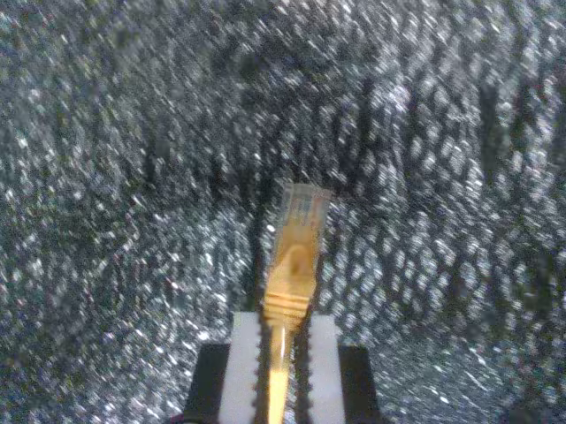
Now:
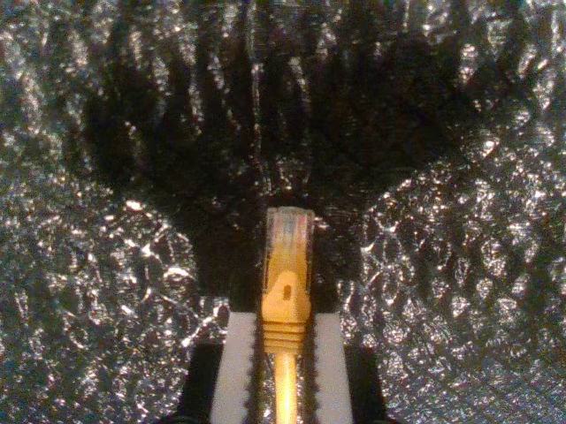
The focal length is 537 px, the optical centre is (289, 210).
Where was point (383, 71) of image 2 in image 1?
[370, 147]
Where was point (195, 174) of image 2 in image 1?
[261, 197]
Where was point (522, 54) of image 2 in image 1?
[443, 144]
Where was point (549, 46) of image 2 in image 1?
[458, 141]
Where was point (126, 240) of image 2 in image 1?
[213, 235]
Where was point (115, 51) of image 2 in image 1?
[230, 127]
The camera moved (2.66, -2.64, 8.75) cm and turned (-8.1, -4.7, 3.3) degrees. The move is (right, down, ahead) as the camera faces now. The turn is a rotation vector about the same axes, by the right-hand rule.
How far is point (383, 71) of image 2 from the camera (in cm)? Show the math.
Match in image 1: (370, 147)
Lens distortion: small
Corrected for the turn = (370, 147) rotated by (8.1, 4.7, -3.3) degrees = (413, 60)
Shift in x = 413 − 383 = 30 px
Pixels from centre = 413 − 289 = 124 px
Depth = (focal length × move right − pixels from centre × move ahead) ÷ shift = (537 × 2.66 − 124 × 8.75) ÷ 30 = (1428.42 − 1085) ÷ 30 = 343.42 ÷ 30 = 11.4 cm
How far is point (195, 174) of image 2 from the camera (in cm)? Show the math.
Match in image 1: (261, 197)
Lens distortion: small
Corrected for the turn = (261, 197) rotated by (8.1, 4.7, -3.3) degrees = (302, 121)
Shift in x = 302 − 195 = 107 px
Pixels from centre = 302 − 289 = 13 px
Depth = (focal length × move right − pixels from centre × move ahead) ÷ shift = (537 × 2.66 − 13 × 8.75) ÷ 107 = (1428.42 − 113.75) ÷ 107 = 1314.67 ÷ 107 = 12.3 cm
